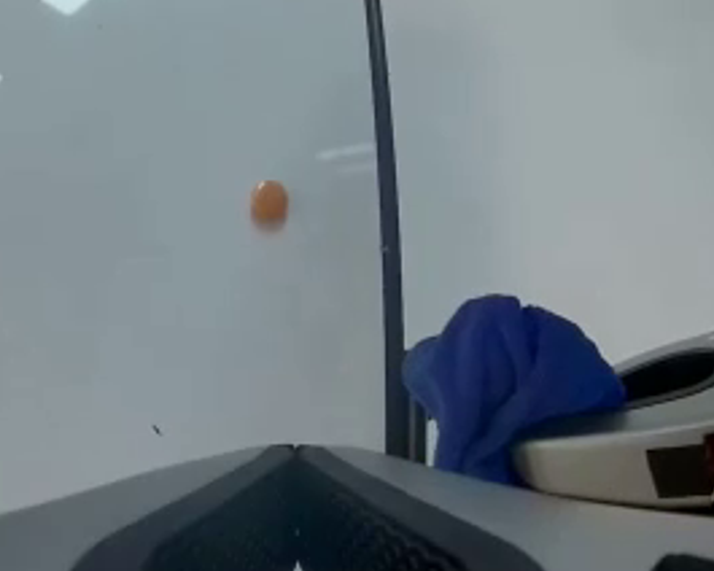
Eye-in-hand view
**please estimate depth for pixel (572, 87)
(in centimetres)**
74.8cm

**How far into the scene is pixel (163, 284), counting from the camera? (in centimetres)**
26.8cm

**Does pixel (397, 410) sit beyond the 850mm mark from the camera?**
no

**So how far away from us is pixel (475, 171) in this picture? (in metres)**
0.734m

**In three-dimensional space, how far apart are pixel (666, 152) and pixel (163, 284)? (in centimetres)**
96.1cm

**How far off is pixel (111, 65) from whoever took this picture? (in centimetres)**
25.2cm

